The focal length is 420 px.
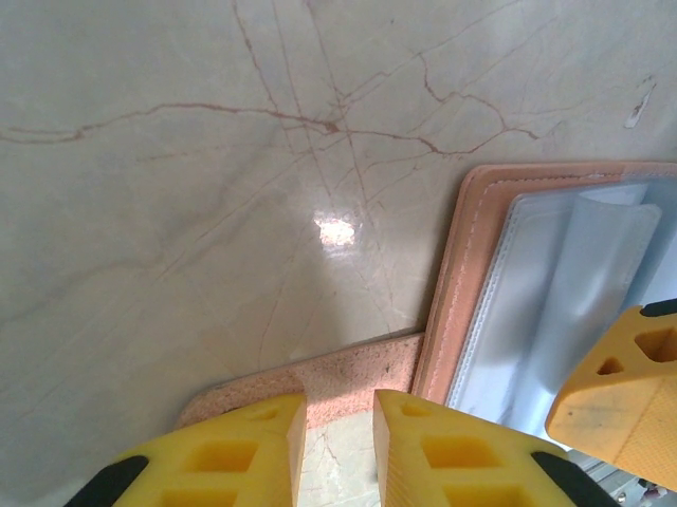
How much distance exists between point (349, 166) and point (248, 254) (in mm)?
23

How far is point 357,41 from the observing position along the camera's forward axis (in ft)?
0.203

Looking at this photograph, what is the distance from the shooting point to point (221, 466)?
0.235ft

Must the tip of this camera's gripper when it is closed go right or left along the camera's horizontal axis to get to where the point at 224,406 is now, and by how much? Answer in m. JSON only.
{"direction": "left", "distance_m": 0.022}

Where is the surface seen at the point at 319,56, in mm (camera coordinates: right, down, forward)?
(-2, -29, 60)

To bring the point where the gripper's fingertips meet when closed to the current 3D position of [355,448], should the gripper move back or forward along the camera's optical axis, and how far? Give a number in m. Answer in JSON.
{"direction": "forward", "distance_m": 0.021}

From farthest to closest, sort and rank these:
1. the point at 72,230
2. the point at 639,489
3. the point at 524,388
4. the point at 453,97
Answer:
the point at 639,489 > the point at 524,388 > the point at 453,97 > the point at 72,230

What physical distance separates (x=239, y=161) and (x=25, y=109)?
2.6cm

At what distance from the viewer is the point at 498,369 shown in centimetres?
11.5

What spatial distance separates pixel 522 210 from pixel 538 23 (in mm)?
36

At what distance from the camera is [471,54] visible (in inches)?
2.87

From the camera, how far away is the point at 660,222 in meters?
0.118

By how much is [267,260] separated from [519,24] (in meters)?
0.063

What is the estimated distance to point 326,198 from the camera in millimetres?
72

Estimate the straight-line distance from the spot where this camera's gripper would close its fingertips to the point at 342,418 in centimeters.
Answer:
1.4

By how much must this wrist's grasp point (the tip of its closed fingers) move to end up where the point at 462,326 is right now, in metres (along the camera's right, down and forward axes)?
(0.030, -0.018, 0.006)

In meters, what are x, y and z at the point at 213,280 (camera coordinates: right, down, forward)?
(-0.020, 0.004, 0.069)

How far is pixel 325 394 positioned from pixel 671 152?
0.124 meters

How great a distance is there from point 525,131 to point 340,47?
4.9 cm

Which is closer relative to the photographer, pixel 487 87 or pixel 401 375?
pixel 487 87

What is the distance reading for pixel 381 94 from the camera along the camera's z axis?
0.068 metres

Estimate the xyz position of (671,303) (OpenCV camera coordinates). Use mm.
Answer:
(89, 13, 107)

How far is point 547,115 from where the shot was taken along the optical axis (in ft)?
0.294

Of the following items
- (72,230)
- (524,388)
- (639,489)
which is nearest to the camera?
(72,230)

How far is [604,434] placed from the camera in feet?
0.324

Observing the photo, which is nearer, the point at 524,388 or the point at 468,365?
the point at 468,365

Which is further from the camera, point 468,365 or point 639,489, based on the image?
point 639,489
